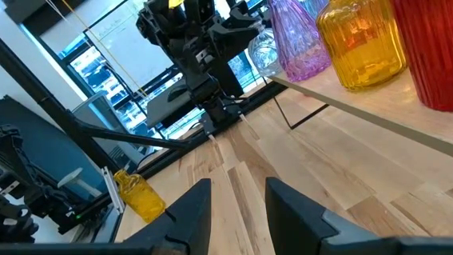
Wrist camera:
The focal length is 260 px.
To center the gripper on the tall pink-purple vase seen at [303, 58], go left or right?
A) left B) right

B

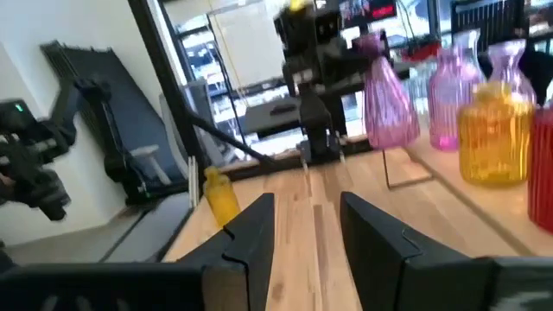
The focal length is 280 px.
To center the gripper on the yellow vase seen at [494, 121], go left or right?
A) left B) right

B

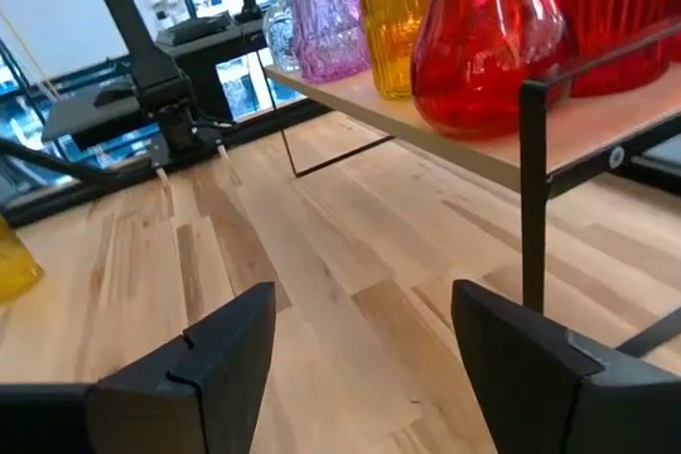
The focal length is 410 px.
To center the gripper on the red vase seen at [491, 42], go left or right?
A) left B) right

B

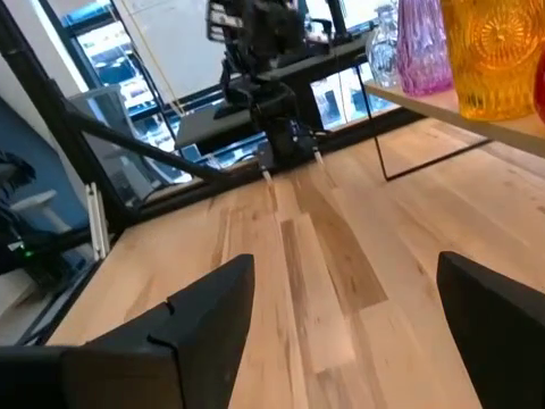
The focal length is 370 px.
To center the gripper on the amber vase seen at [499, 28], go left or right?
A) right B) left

A

